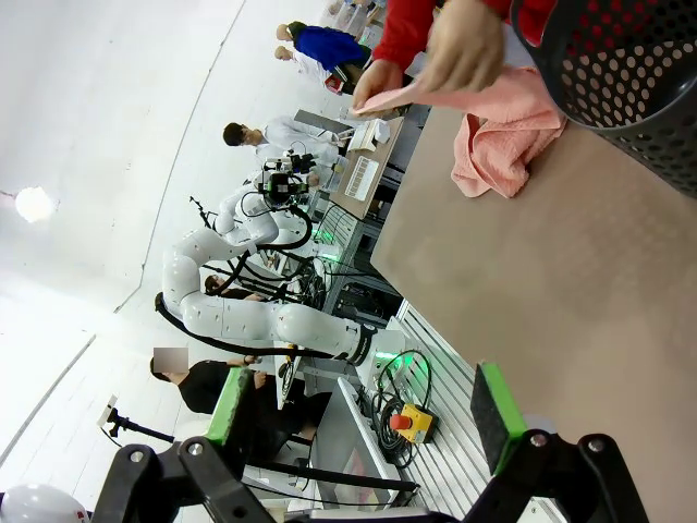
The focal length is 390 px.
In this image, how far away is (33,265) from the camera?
348.0 centimetres

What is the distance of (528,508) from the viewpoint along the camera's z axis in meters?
0.540

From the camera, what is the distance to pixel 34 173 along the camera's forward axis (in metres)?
3.164

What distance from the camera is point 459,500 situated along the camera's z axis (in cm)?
71.1

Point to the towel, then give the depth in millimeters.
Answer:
[501,137], 649 millimeters

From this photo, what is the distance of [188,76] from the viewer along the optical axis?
3.332 m

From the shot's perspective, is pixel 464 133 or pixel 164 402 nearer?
pixel 464 133

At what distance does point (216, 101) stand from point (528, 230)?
3.670 m

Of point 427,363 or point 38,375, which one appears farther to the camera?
point 38,375

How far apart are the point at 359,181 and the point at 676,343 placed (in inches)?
86.00

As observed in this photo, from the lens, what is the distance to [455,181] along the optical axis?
84.5 cm

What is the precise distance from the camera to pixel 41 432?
6.533 feet

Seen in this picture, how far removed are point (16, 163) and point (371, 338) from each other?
14.219ft

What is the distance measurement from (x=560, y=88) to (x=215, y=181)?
12.649 feet

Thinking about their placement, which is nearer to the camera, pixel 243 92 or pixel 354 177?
pixel 354 177

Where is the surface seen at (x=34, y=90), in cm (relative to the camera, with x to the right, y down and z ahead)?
(-328.5, -185.5, 284.5)

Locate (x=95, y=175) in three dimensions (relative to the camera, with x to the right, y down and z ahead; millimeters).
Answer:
(-2621, -959, 3405)

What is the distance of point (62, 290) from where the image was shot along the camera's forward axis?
3.658 m
